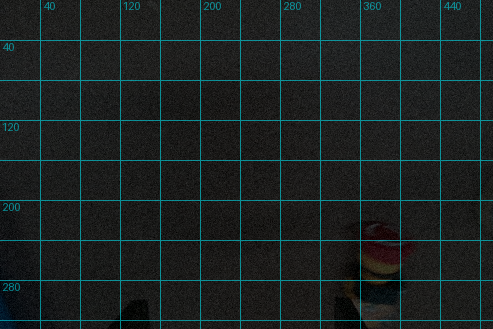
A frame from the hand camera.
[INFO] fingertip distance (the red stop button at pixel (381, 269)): 111 millimeters
